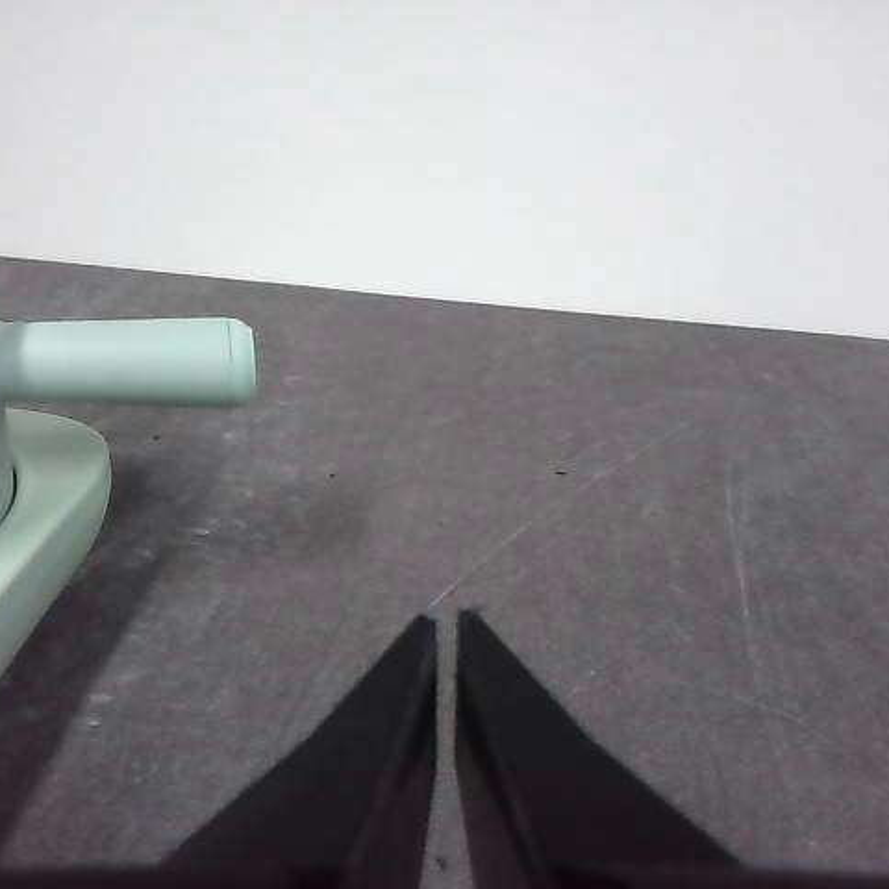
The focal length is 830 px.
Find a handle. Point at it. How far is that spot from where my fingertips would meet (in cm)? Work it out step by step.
Where the fingertips would meet: at (449, 641), depth ≈ 12.3 cm
Handle: at (154, 360), depth ≈ 28.2 cm
Ahead = object depth - fingertip depth = 28.2 - 12.3 = 15.9 cm
Right of the fingertips ≈ -9.8 cm
Down from the fingertips ≈ -5.7 cm
Distance = √(ahead² + right² + down²) = √(15.9² + (-9.8)² + (-5.7)²) = 19.5 cm
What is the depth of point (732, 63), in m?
0.63
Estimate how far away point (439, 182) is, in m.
0.69
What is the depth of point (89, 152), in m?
0.69
